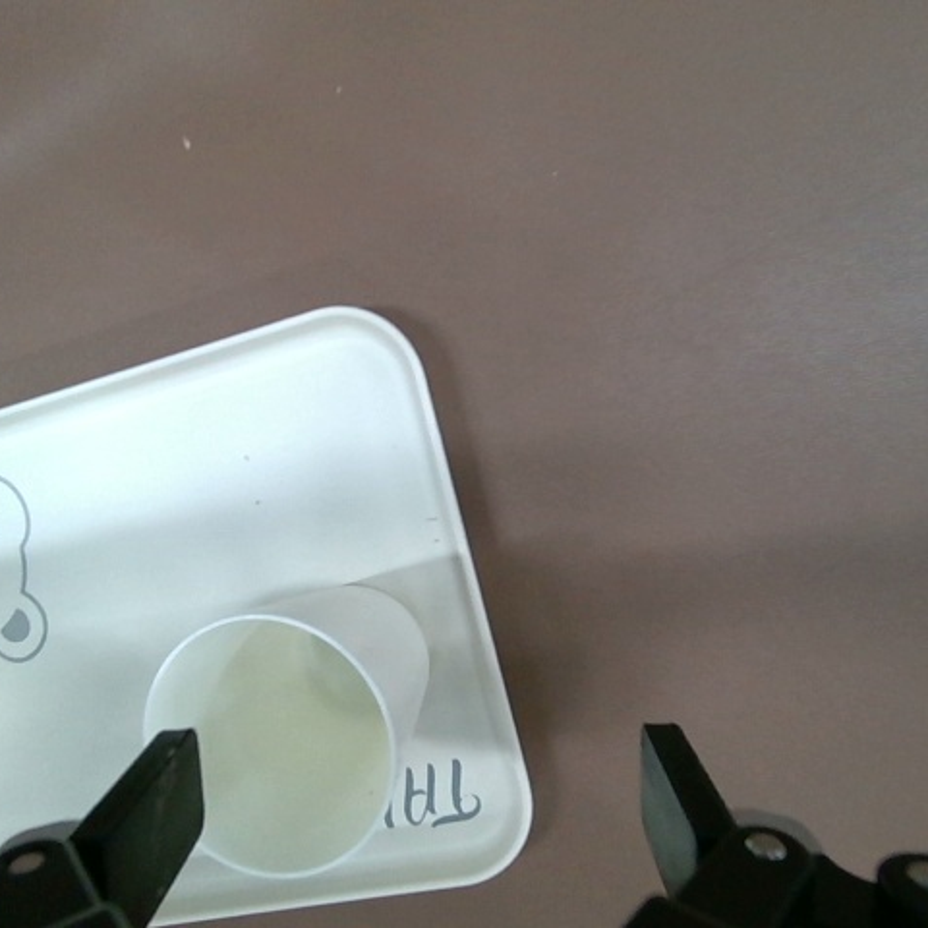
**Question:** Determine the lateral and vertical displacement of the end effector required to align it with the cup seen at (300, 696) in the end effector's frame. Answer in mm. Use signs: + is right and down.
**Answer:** -55, 45

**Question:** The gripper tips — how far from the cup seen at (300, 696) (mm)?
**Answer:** 144

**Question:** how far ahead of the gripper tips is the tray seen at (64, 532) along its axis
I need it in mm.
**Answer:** 151

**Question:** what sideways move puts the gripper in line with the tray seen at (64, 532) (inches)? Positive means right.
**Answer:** -6.2

